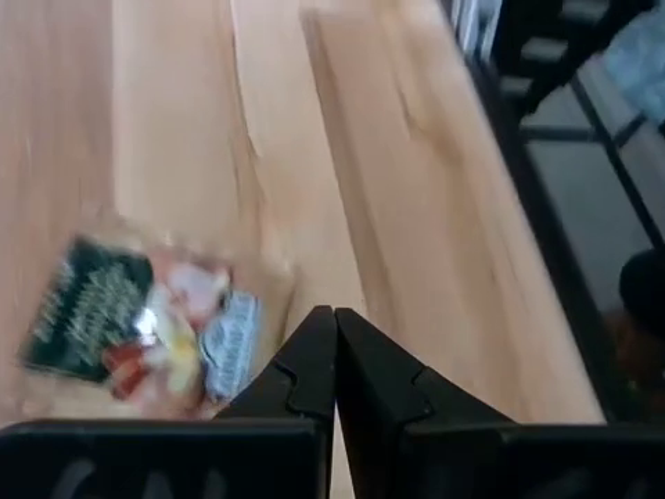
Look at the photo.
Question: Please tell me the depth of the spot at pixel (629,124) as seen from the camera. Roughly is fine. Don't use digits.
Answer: Seventy-six inches.

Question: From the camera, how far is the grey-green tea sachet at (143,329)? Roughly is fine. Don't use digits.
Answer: Six inches.

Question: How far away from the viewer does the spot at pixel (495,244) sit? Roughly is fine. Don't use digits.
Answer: Eight inches.

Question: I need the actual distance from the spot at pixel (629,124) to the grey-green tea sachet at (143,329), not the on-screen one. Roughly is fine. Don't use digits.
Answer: Eighty-nine inches.

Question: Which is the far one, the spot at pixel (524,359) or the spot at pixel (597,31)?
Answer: The spot at pixel (597,31).

